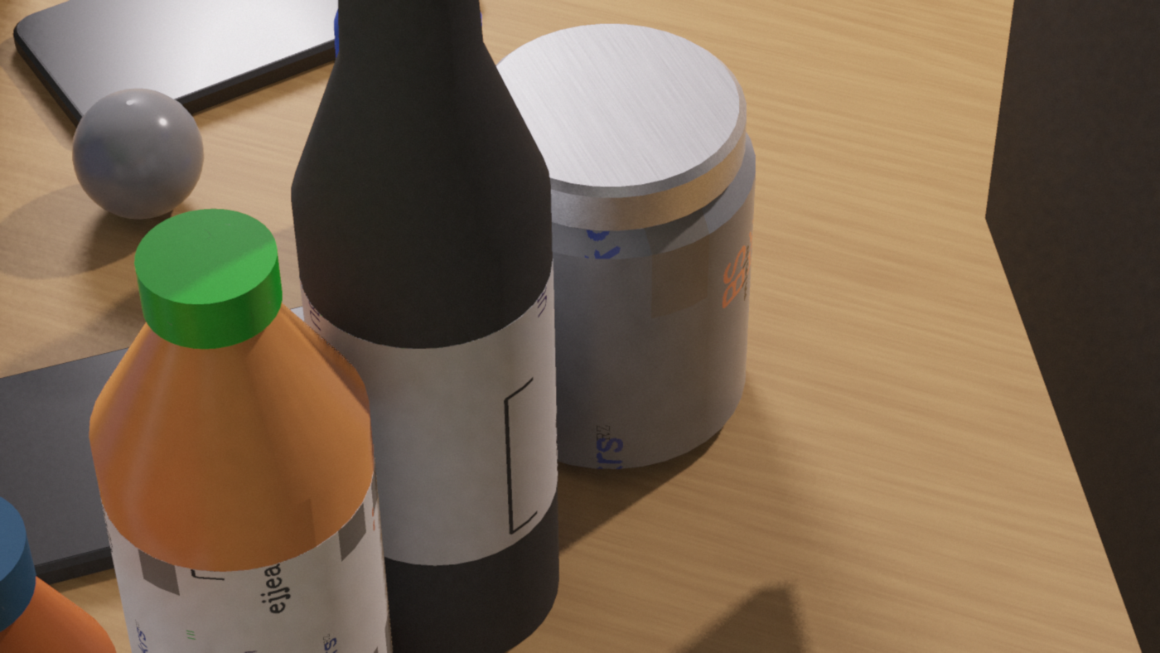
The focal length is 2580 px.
From the lens, the bottle at (x=237, y=460) is about 553 millimetres away.
The photo places the jar at (x=641, y=236) at a depth of 658 millimetres.
As for the spot at pixel (x=397, y=649) and the ball at (x=137, y=153), the farther away is the ball at (x=137, y=153).
The distance from the camera to the spot at pixel (x=1109, y=391) is 575 millimetres.
The camera is separated from the spot at pixel (x=498, y=562) by 648 millimetres.
